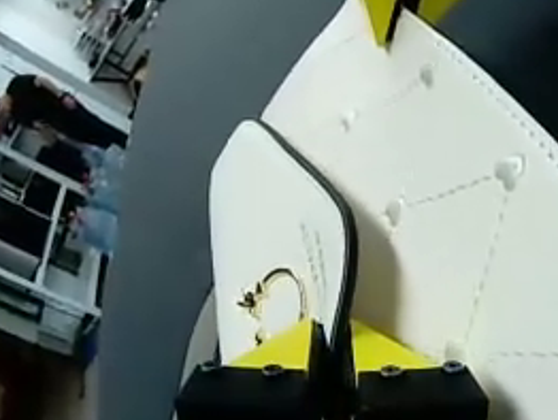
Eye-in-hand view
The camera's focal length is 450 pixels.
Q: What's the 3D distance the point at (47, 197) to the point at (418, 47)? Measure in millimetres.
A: 4255
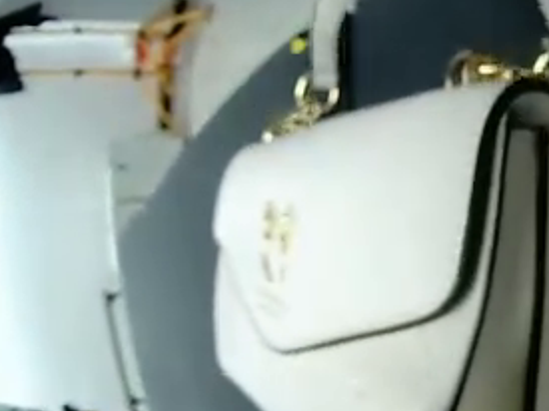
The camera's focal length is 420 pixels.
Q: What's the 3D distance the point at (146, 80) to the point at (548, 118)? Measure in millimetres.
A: 3465
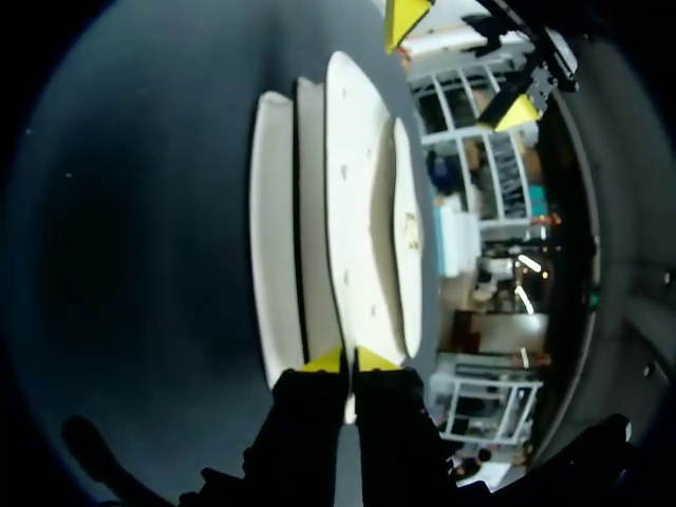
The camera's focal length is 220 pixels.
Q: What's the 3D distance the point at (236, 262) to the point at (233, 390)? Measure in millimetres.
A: 73
